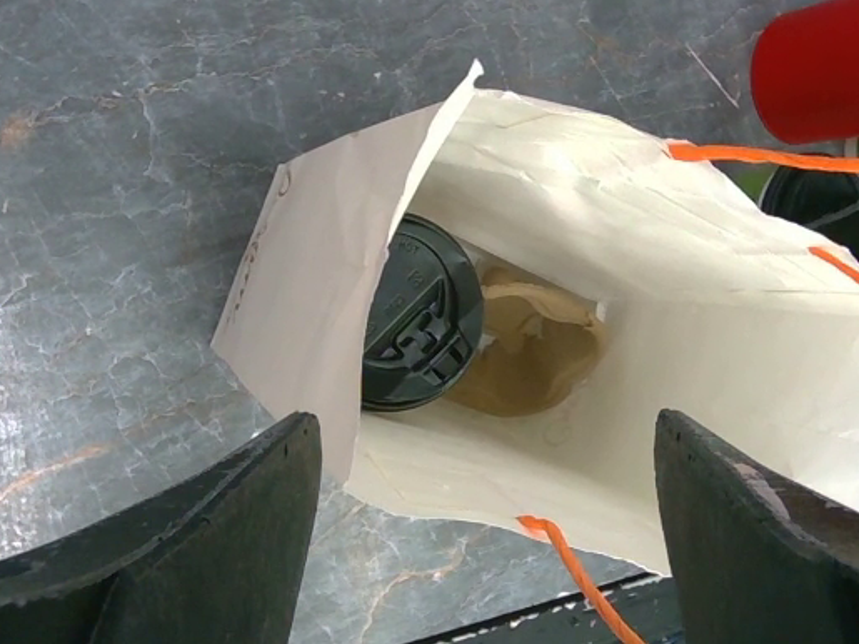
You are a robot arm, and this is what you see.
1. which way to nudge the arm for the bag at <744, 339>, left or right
right
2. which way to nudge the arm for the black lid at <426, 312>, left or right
left
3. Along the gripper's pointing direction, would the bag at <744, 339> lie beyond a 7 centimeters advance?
yes
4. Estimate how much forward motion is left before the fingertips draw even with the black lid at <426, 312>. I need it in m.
0.135 meters
